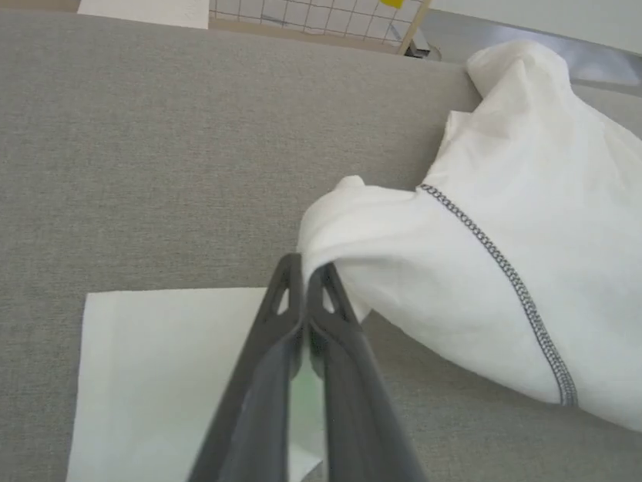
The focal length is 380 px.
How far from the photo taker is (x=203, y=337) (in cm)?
20.8

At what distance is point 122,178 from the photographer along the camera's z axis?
0.785ft

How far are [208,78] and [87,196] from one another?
0.145 metres

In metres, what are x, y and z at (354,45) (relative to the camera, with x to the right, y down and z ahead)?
(0.079, -0.477, 0.919)

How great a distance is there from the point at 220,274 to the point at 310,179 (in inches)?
3.96

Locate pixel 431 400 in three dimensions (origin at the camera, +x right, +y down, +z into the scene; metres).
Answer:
(0.066, 0.095, 0.231)

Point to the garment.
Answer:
(531, 206)

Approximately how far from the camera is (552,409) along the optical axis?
0.251 m

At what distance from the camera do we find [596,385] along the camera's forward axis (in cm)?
19.7

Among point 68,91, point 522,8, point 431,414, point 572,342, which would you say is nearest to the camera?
point 572,342

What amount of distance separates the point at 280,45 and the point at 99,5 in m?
0.510

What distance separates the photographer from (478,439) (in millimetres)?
229

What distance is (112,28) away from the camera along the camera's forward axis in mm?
311

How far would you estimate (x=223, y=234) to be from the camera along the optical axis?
240 mm

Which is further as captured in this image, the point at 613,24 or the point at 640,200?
the point at 613,24

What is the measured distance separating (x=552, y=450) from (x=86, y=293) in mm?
295

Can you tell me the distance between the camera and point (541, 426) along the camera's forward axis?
9.61 inches

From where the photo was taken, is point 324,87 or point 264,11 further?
point 264,11
